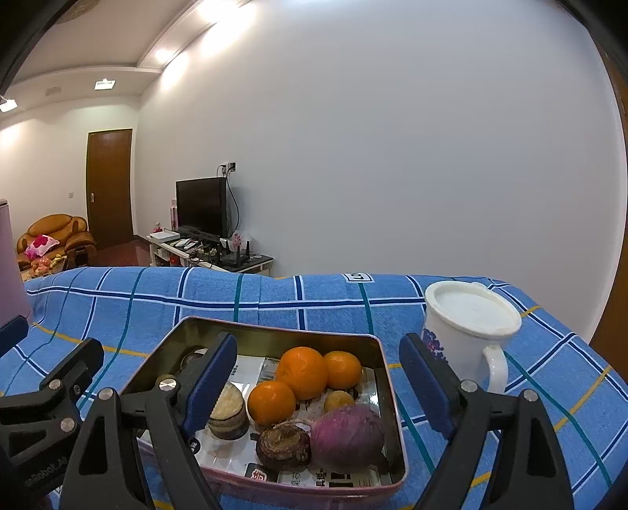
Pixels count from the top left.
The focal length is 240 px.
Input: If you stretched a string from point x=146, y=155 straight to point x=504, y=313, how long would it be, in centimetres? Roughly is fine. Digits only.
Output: 405
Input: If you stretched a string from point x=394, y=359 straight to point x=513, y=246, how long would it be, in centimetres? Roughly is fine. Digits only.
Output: 98
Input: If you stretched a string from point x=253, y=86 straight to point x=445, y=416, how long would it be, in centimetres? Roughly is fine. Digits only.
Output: 194
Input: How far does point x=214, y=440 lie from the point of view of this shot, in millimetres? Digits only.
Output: 142
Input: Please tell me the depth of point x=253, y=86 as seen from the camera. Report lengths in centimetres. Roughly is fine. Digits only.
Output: 133
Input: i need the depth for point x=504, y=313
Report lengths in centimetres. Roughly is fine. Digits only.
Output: 17
